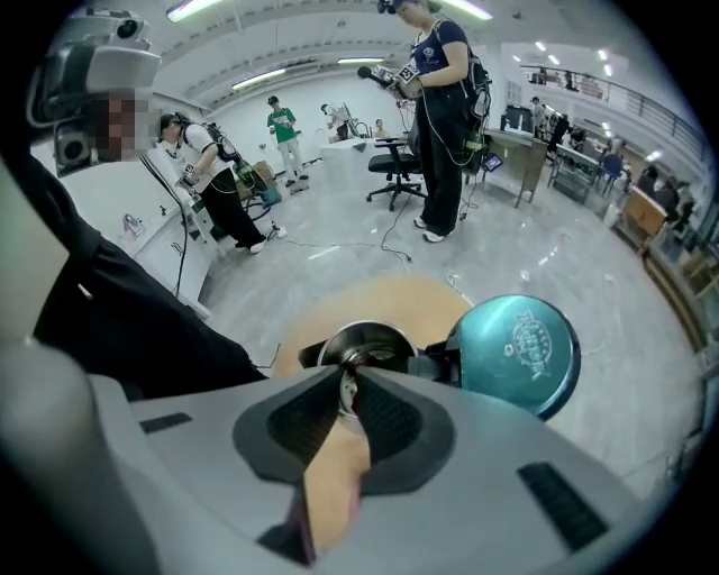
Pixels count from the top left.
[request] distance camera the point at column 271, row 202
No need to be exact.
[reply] 248 centimetres, roughly.
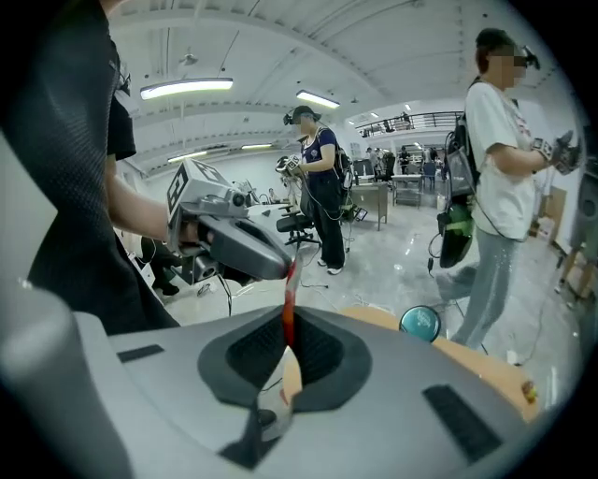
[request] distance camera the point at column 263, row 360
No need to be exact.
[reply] 8 centimetres, roughly.
